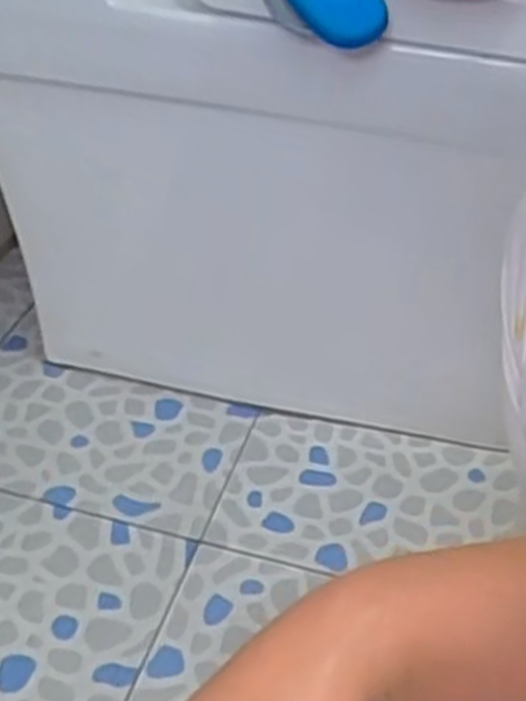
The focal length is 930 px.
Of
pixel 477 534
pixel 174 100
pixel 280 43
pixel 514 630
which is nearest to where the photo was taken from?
pixel 514 630

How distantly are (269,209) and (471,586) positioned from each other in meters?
0.574

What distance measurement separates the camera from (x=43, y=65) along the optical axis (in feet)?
2.445

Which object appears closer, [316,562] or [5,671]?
[5,671]

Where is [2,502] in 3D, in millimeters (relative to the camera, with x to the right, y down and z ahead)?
(-229, 133, 848)

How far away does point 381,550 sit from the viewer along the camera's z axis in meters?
0.820

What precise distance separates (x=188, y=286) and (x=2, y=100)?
0.804 ft

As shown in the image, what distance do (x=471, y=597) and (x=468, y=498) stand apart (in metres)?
0.593

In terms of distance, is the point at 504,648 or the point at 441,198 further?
the point at 441,198

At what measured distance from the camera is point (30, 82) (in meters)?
0.764

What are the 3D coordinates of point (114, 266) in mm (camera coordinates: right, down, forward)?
(-143, -82, 905)

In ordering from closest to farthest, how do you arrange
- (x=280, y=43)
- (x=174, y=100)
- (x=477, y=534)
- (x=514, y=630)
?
(x=514, y=630)
(x=280, y=43)
(x=174, y=100)
(x=477, y=534)

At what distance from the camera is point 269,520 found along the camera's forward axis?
0.837 meters

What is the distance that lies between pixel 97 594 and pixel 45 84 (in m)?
0.419

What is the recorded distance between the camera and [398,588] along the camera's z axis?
28.4 cm

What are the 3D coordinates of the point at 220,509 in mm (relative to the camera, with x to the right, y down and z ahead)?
(-37, 140, 843)

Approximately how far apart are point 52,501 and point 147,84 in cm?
37.7

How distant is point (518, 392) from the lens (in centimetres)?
41.5

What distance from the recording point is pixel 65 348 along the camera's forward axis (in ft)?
3.165

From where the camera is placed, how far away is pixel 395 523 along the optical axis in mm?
833

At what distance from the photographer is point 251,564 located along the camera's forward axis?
0.802m

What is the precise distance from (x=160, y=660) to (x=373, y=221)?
15.55 inches

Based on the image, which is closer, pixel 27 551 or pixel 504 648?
pixel 504 648
